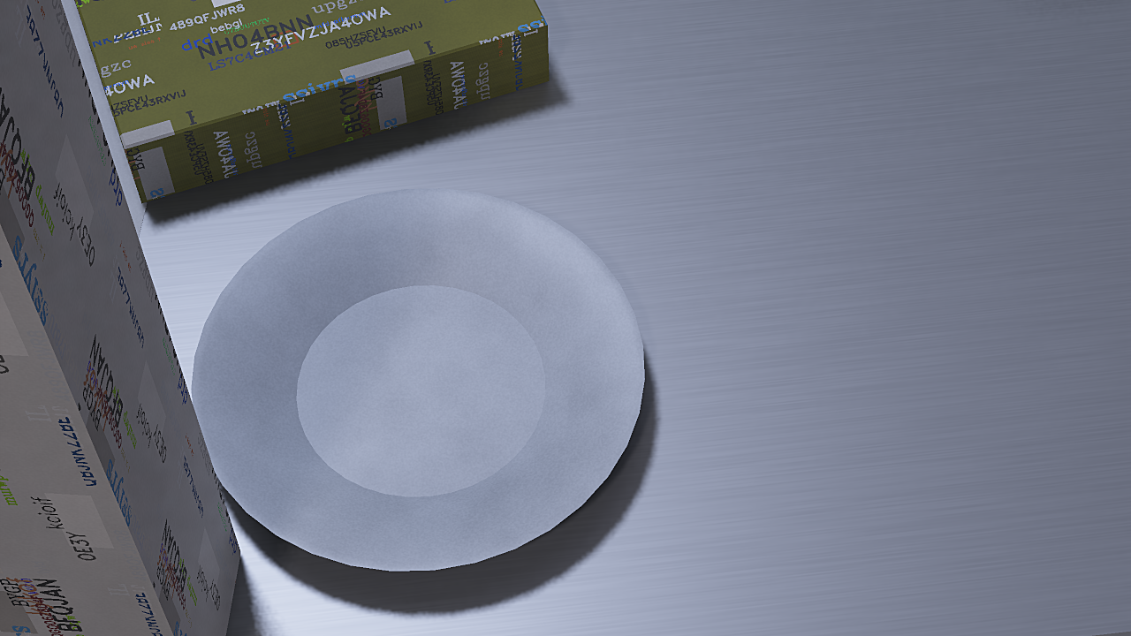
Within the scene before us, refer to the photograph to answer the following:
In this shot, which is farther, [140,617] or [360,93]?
[360,93]

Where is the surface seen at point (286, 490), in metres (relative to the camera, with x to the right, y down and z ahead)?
(-0.087, 0.054, 0.610)

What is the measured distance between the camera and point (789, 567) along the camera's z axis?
60.7cm

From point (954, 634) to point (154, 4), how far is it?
1.164ft

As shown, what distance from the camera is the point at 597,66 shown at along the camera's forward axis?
2.372 ft

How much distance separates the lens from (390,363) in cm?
64.6

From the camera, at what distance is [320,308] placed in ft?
2.150

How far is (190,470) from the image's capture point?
0.539 m

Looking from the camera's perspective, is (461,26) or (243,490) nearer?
(243,490)

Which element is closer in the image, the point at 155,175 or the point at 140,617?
the point at 140,617

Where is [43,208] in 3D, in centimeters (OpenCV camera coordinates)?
(-10.7, -2.2, 40.0)

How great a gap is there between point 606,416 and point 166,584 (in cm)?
16.3

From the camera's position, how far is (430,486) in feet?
2.034

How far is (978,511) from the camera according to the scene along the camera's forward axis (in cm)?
61.7

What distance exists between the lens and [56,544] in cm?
48.8

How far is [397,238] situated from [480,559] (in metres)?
0.129

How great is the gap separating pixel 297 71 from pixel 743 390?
0.192 metres

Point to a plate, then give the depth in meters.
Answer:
(418, 379), 0.643 meters
